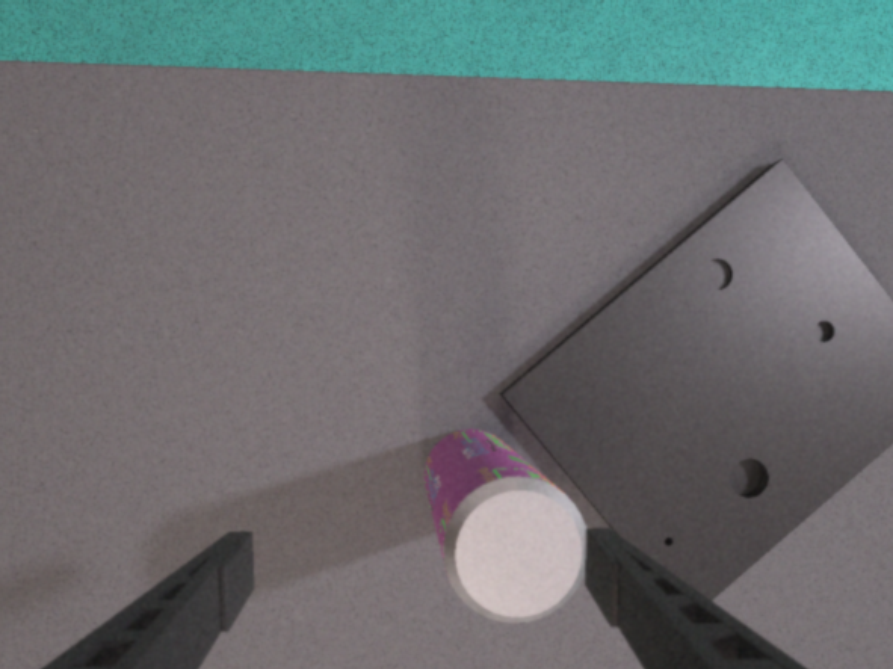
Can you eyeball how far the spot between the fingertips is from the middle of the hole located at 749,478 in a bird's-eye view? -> roughly 20.0 cm
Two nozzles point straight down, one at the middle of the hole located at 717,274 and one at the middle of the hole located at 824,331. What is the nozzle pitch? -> roughly 7.2 cm
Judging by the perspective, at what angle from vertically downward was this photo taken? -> roughly 5 deg
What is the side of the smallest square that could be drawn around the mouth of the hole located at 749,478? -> roughly 2.3 cm
